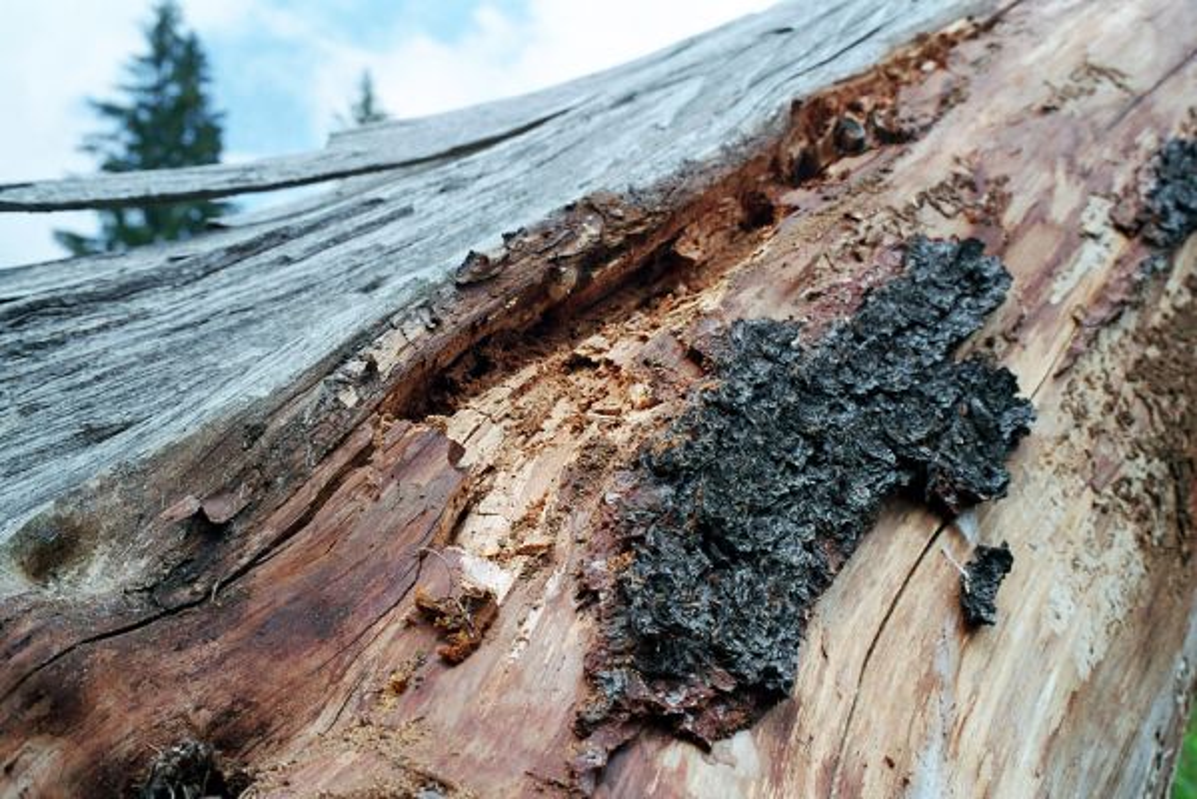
Need depth of the black fungus crust located at <798, 486> from the camera.
A. 171.4 cm B. 55.8 cm C. 97.8 cm
Answer: B
